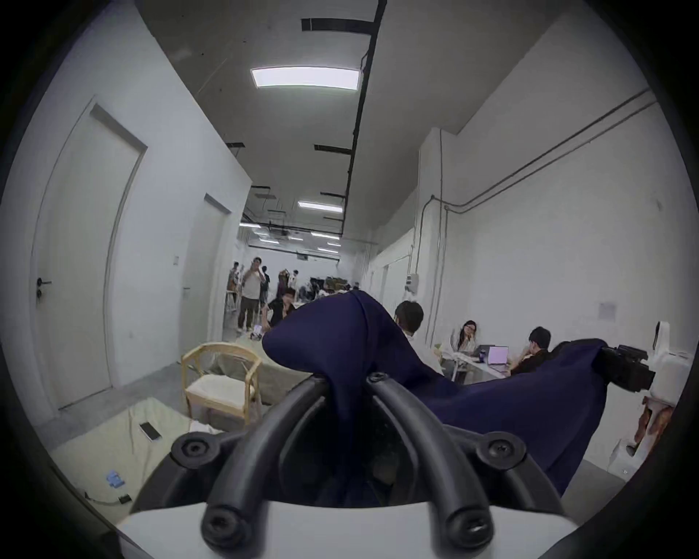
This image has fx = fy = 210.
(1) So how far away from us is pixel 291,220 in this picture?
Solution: 7.87 m
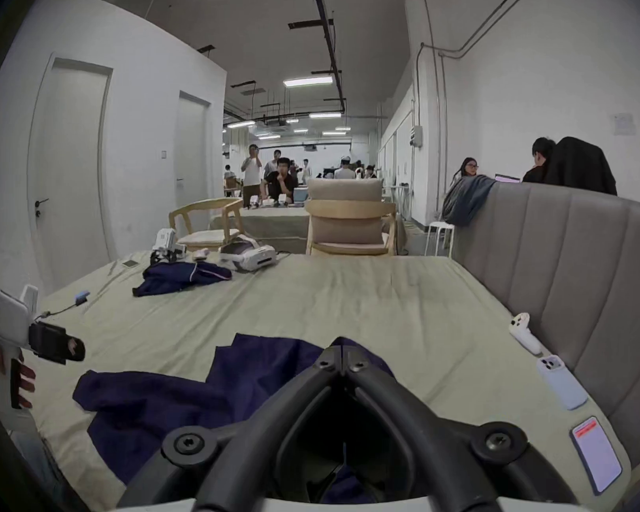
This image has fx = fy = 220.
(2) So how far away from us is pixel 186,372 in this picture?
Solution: 0.38 m
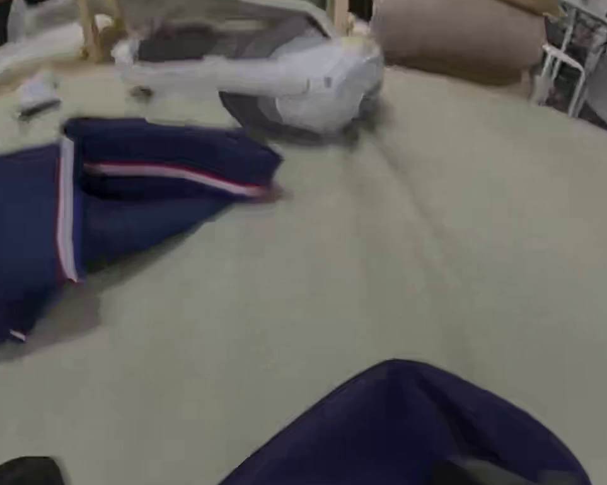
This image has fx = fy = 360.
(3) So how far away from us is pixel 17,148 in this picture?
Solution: 0.31 m
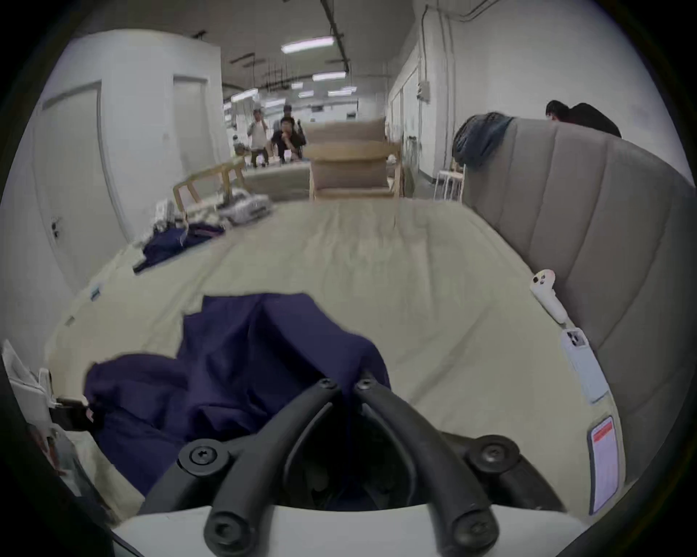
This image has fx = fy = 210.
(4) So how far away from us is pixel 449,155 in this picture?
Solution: 2.72 m
